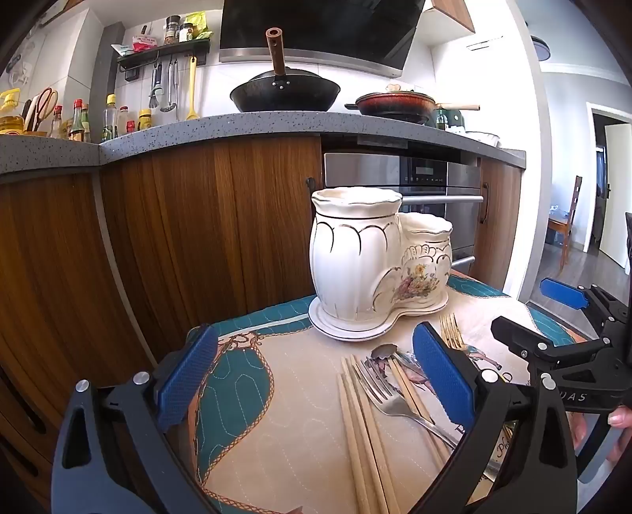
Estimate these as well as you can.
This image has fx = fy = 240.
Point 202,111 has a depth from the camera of 78.5 centimetres.
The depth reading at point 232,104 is 82.1 centimetres.
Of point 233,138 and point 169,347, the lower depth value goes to point 233,138.
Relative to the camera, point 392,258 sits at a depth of 20.7 centimetres.
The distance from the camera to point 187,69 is 66.1 centimetres.
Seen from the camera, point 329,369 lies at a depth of 21.8 centimetres.
